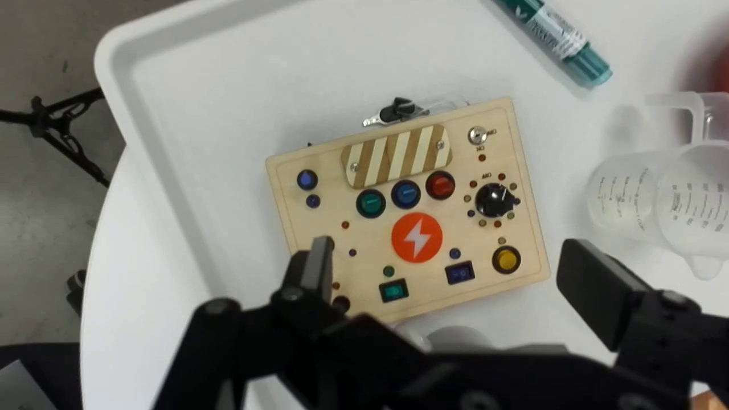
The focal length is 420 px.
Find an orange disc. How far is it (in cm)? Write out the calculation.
Location: (416, 229)
Opposite edges: (391, 237), (442, 237)
Span in the image = 442 − 391 = 51 px
Actual span ≈ 3.8 cm
Distance from the camera = focal length × actual span ÷ span in the image = 420 × 3.8 ÷ 51 = 31.3 cm
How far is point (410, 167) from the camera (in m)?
0.308
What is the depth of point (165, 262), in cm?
34.7
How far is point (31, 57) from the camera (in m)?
1.014
